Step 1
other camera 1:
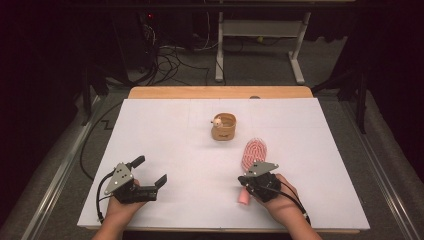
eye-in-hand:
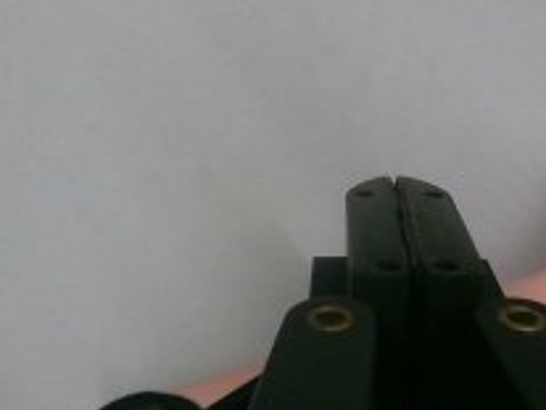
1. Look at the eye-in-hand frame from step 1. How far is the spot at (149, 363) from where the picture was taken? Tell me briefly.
It's about 12.1 cm away.
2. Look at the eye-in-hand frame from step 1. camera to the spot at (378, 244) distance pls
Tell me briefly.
That's 8.0 cm.
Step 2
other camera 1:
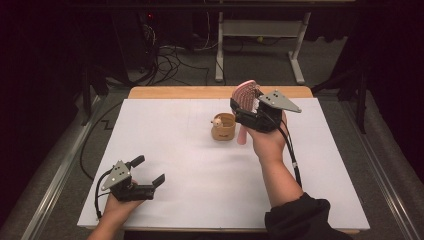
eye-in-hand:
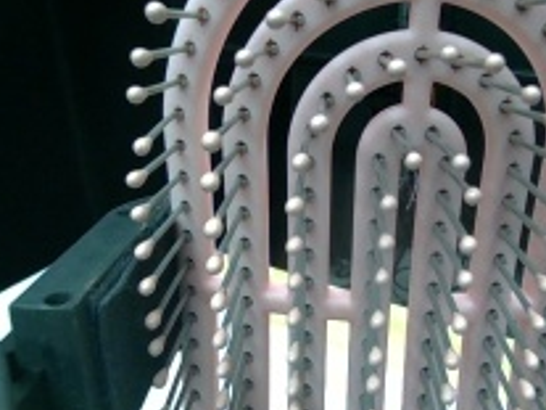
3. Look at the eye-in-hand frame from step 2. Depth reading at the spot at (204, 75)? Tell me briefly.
That's 8.2 cm.
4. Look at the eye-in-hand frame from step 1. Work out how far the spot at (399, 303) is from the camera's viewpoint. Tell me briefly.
Somewhere near 7.2 cm.
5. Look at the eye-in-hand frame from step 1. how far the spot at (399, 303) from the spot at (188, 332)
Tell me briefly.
The distance is about 6.2 cm.
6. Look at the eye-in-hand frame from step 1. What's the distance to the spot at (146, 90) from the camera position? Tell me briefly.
It's roughly 15.0 cm from the lens.
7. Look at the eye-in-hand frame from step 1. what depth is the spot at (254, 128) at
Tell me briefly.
About 14.5 cm.
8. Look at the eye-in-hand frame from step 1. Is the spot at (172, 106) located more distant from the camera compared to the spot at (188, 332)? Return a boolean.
true
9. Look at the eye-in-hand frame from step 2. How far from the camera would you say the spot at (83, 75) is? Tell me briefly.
Roughly 137.6 cm.
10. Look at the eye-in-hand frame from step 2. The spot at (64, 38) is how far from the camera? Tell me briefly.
Depth: 132.4 cm.
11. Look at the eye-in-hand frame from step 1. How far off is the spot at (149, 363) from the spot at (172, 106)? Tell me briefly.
Just about 6.3 cm.
